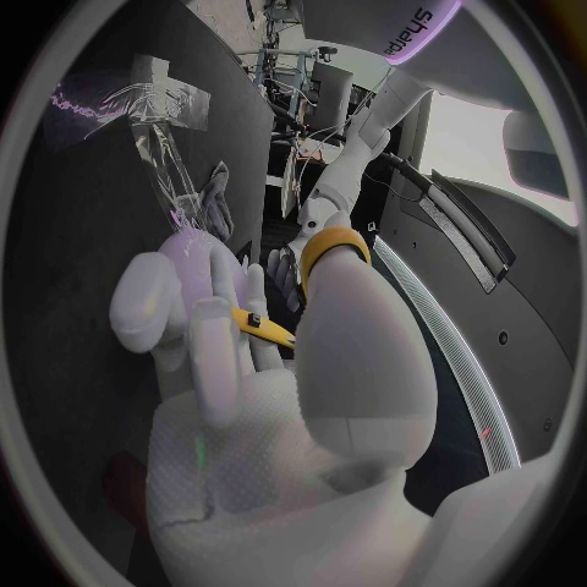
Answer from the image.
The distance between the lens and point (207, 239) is 17.8 cm.
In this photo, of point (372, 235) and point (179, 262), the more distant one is point (372, 235).
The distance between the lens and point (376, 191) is 244.8 cm.
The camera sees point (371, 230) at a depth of 277.6 cm.
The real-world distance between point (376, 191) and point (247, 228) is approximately 276.7 cm.
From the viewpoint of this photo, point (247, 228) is 60.0 cm away.
